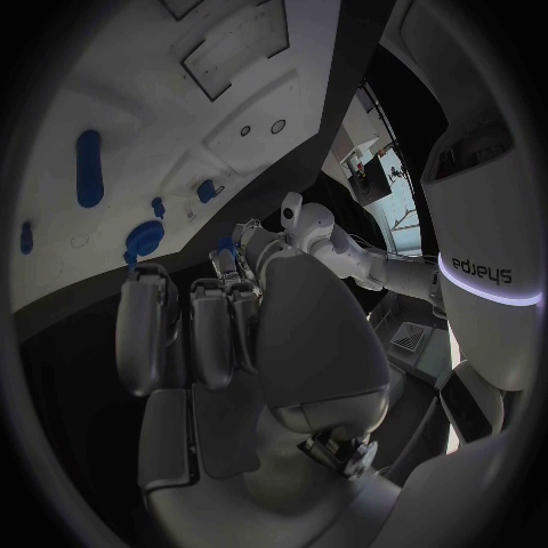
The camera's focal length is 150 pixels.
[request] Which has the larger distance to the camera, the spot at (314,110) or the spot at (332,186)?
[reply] The spot at (332,186)
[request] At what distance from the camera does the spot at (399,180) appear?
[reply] 216 cm
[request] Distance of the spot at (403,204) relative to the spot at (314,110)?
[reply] 353 cm
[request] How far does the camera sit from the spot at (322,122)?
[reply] 23 cm
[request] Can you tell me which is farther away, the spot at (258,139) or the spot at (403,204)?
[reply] The spot at (403,204)
